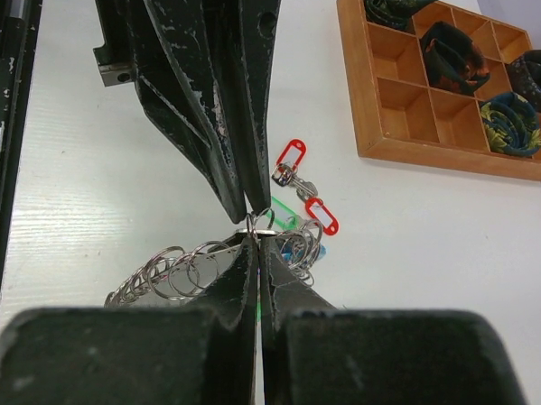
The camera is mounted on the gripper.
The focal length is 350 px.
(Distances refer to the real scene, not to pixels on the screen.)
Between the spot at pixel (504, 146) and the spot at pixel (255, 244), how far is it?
about 18.1 in
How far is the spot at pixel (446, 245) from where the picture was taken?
about 17.4 in
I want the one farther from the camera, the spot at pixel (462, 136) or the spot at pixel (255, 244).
the spot at pixel (462, 136)
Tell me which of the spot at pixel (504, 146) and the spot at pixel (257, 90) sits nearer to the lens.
the spot at pixel (257, 90)
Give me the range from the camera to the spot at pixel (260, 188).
about 6.2 in
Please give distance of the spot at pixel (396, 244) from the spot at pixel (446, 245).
about 3.1 in
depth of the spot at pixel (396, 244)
about 16.3 in
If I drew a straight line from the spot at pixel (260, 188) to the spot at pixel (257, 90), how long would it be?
about 1.6 in
